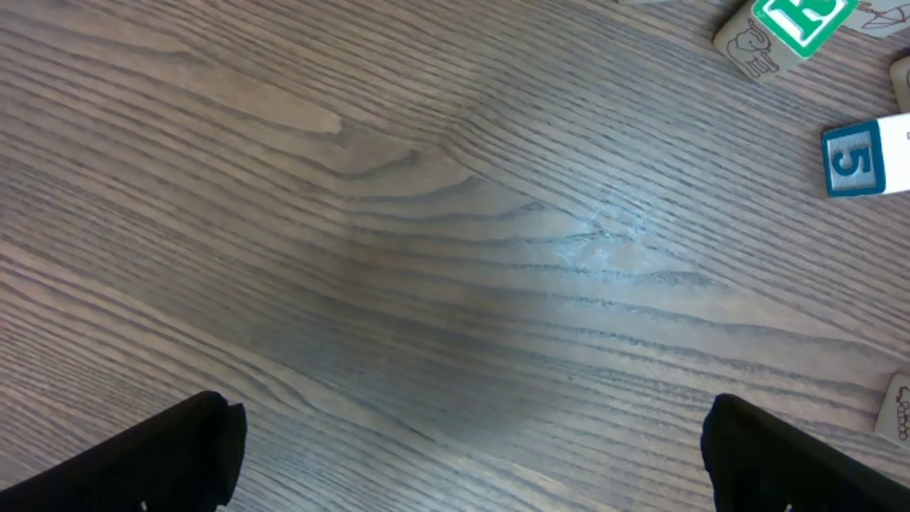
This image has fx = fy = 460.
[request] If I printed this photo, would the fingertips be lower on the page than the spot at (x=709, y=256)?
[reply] Yes.
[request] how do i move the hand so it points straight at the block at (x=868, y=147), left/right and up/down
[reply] 164 mm to the right, 32 mm up.
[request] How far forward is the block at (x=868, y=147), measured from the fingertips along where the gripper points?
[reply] Approx. 112 mm.
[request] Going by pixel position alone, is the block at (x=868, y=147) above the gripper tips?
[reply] Yes.
